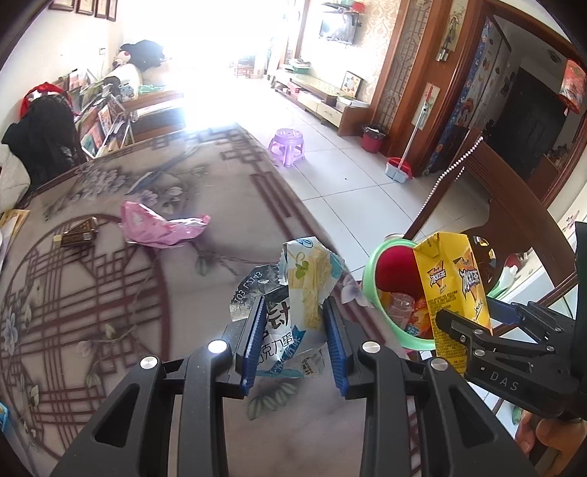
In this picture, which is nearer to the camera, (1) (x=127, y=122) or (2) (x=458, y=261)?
(2) (x=458, y=261)

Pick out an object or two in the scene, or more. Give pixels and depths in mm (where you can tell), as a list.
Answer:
- small dark box (79, 235)
- pink wrapper (160, 227): 259 mm
- table (108, 295): 227 mm
- crumpled snack wrapper (308, 283): 110 mm

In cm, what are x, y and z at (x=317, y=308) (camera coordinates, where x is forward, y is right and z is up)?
(10.8, 1.2, -3.4)

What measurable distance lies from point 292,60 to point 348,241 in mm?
3229

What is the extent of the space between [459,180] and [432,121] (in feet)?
3.661

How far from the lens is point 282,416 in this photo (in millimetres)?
183

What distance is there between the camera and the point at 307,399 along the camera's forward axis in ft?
0.648

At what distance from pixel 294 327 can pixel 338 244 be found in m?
1.254

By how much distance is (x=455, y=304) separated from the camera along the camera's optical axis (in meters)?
0.139

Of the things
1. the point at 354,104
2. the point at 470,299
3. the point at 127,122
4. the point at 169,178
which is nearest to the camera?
the point at 470,299

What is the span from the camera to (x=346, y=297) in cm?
28.3

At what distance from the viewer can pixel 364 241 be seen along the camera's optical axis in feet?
4.509

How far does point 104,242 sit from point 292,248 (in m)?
0.339

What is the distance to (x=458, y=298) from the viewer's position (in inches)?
5.42

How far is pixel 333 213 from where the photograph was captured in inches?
58.61

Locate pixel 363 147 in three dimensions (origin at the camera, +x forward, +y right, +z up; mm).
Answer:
(2184, 719, 945)

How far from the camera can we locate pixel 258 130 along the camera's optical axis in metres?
2.152

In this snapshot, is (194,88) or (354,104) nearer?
(354,104)
